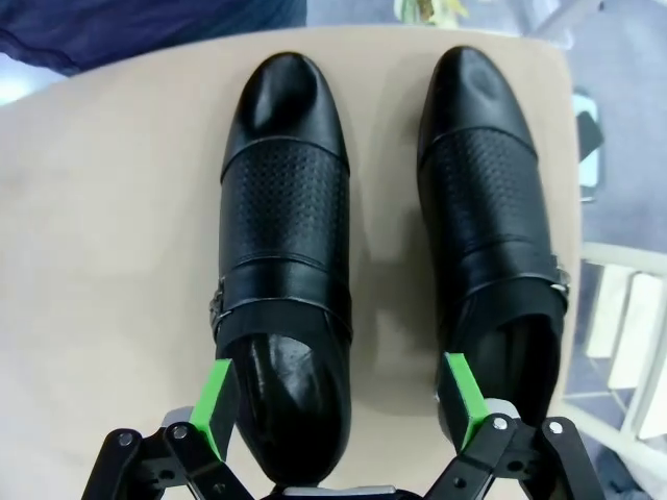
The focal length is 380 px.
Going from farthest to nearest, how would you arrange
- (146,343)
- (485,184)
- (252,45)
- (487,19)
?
(487,19)
(146,343)
(252,45)
(485,184)

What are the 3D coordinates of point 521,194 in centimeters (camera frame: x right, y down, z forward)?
(10.8, -3.6, 19.8)

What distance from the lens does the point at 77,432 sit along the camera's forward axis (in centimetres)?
30.0

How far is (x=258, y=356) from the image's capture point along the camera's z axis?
0.563ft

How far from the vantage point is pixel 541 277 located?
0.177m

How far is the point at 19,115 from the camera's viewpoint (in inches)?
10.10

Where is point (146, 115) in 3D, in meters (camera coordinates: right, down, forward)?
(-0.144, -0.109, 0.255)

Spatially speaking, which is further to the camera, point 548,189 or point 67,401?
point 67,401

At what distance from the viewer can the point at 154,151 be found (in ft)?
0.851

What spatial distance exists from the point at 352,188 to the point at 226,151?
0.088m

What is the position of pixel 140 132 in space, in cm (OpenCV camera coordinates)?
(-14.9, -9.6, 25.8)

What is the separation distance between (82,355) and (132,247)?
4.81 inches

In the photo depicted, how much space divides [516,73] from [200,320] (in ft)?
1.000

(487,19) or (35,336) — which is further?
(487,19)

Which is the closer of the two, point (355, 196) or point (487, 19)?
point (355, 196)

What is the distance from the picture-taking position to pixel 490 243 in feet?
0.621

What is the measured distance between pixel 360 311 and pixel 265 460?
125mm

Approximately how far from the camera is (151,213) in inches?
10.46

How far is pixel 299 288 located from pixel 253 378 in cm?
5.0

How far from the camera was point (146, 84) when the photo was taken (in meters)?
0.252

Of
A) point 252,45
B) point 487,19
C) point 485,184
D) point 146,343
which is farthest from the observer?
point 487,19

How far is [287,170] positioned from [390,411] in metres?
0.197

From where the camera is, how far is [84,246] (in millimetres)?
272
